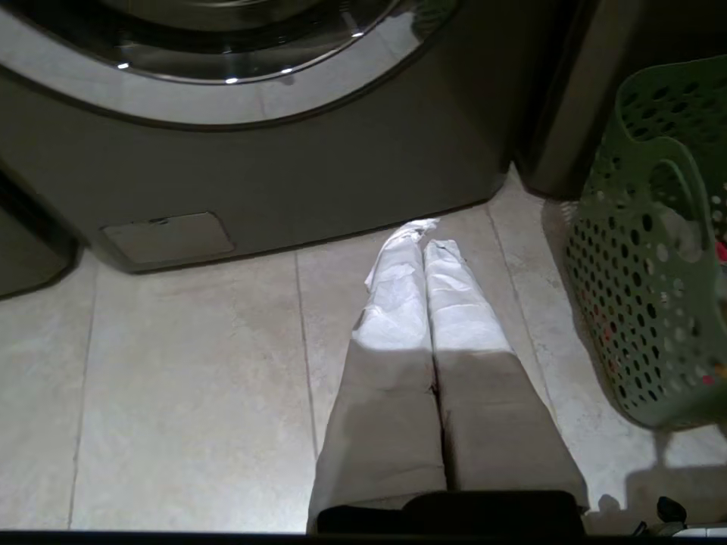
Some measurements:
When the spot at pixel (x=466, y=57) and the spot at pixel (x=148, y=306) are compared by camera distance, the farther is the spot at pixel (x=148, y=306).
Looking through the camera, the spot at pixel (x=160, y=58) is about 48 cm away.
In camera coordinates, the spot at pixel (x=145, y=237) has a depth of 72 cm.
